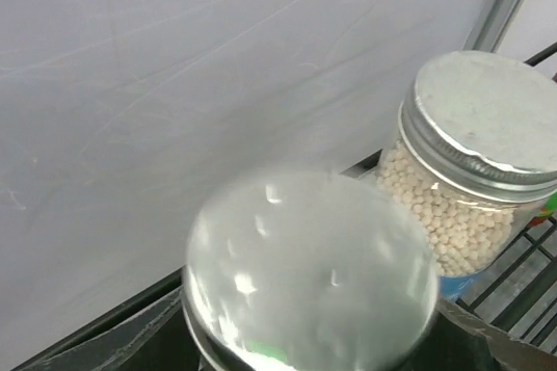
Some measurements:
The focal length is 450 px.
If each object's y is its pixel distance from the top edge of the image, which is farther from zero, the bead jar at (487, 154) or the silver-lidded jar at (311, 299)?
The silver-lidded jar

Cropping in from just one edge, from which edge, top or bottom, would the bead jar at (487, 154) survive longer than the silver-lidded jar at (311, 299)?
Bottom

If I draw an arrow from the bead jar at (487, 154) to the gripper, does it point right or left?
Left

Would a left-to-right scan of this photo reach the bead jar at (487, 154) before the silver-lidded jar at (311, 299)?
No

